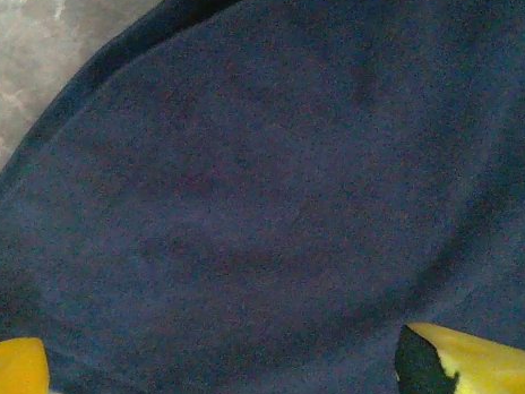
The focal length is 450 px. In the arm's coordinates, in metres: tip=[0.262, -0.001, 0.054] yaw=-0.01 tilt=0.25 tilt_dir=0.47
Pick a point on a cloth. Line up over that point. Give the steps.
Cloth: at (321, 154)
Going straight down, the gripper lands at: (187, 250)
Error right in the picture: about 0.042 m
Error up in the picture: about 0.026 m
Picture right, in the arm's axes = (cos(yaw), sin(yaw)) = (cos(-0.01), sin(-0.01)) = (1.000, -0.010)
Picture up, in the arm's axes = (-sin(yaw), cos(yaw)) = (0.010, 1.000)
Move = error right * picture right + error up * picture up = 0.042 * (1.000, -0.010) + 0.026 * (0.010, 1.000) = (0.042, 0.026) m
Target = tip + move = (0.262, -0.001) + (0.042, 0.026) = (0.304, 0.025) m
Distance to move = sqrt(0.042^2 + 0.026^2) = 0.049 m
Lined up to begin with (within 0.02 m)? 0.049 >= 0.02, so no
